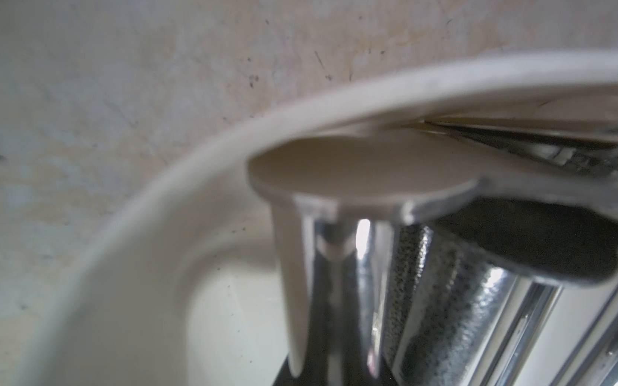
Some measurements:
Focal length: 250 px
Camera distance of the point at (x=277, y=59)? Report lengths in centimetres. 8.7 centimeters
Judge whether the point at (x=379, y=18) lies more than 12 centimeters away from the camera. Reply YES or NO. NO
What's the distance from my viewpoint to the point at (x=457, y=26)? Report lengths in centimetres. 10.0 centimeters
